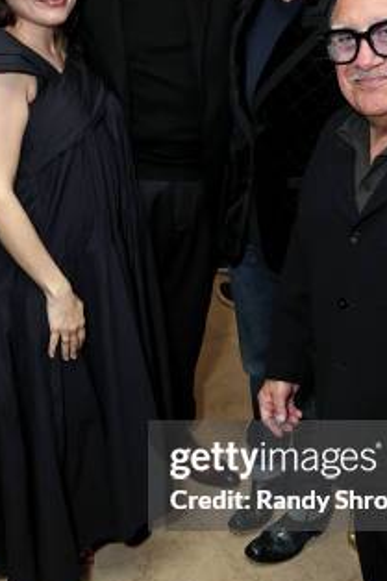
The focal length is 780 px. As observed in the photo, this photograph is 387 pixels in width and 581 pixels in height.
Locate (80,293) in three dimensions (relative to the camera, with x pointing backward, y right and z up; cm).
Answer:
(-174, -25, -1)

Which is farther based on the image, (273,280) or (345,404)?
(273,280)

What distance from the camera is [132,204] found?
177 cm

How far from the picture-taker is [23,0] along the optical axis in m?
1.55

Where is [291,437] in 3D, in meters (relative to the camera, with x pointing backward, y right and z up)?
(-2.18, 0.28, -0.41)

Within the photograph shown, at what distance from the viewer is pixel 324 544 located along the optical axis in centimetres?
215

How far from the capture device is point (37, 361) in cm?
171

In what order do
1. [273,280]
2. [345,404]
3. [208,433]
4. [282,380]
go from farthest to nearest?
[208,433] > [273,280] > [282,380] > [345,404]

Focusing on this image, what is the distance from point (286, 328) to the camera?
5.31 ft

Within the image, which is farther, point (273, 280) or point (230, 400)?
point (230, 400)

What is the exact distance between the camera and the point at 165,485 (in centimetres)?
232

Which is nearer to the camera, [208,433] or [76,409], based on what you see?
[76,409]

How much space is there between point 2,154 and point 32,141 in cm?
8

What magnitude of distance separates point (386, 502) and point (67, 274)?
0.81 m

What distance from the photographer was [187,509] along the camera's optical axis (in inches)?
90.7

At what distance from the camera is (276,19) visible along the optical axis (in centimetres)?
173

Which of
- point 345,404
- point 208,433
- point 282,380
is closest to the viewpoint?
point 345,404

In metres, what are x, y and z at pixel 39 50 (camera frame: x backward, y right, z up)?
(-1.61, -0.31, 0.49)

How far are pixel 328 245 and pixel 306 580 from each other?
109cm

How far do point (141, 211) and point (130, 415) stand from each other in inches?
18.9

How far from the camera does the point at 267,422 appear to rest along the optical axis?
5.71 feet

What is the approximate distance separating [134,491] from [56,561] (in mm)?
238

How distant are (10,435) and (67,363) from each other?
7.8 inches
